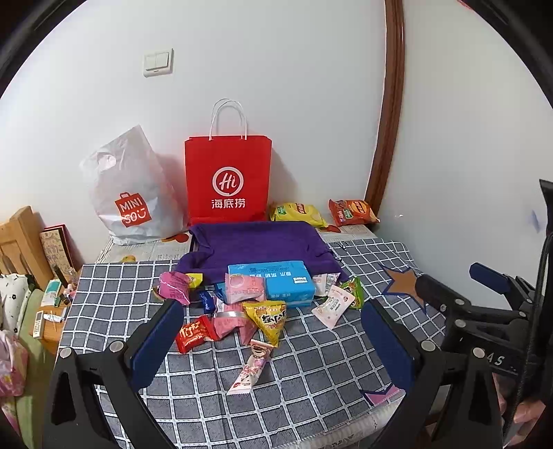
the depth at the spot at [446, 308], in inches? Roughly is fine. It's about 4 in away.
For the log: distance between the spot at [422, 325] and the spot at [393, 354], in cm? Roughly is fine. 43 cm
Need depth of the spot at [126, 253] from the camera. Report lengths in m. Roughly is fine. I'd estimate 0.48 m.
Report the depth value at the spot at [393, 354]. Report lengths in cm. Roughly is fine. About 7 cm.
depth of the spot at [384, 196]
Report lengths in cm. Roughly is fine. About 77 cm.
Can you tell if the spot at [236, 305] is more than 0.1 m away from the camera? Yep.
